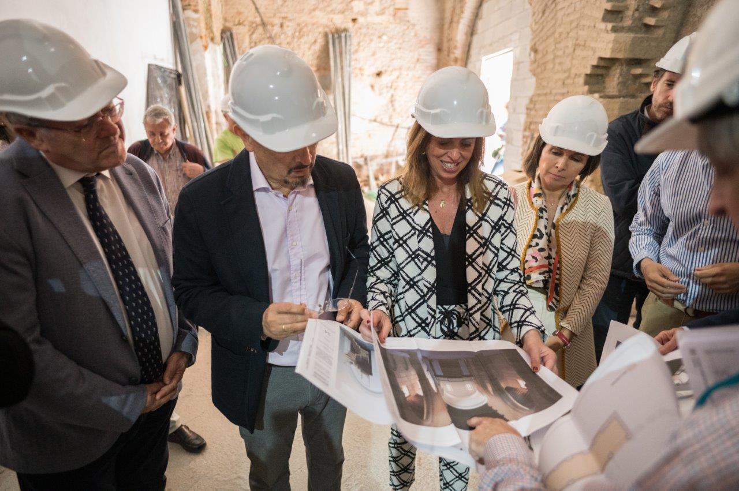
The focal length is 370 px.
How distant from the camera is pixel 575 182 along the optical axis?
203 cm

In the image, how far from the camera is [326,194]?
4.81 ft

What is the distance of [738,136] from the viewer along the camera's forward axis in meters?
0.51

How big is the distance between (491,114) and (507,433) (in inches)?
44.9

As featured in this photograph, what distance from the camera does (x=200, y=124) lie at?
6.47 metres

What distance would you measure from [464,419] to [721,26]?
928 mm

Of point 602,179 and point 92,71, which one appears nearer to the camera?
point 92,71

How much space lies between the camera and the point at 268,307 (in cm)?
122

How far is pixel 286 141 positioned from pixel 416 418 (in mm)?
901

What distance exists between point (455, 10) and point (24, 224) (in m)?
9.47

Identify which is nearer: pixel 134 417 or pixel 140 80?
pixel 134 417

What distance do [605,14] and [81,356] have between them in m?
4.78

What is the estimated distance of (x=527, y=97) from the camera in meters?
6.00

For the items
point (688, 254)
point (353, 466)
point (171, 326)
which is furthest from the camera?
point (353, 466)

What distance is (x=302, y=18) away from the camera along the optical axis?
28.1 feet

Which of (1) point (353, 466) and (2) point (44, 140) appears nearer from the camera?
(2) point (44, 140)

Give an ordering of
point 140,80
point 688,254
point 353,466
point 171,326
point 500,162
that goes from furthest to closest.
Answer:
point 500,162 > point 140,80 > point 353,466 > point 688,254 > point 171,326

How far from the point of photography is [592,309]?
194 cm

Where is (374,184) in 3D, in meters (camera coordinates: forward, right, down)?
(9.73, 0.13, -1.60)

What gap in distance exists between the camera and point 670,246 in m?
1.87

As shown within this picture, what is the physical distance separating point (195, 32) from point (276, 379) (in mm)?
7003

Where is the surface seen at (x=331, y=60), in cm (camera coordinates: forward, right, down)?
(875, -90, -435)

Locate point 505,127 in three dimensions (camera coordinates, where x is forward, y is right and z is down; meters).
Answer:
(7.22, 2.63, -2.29)
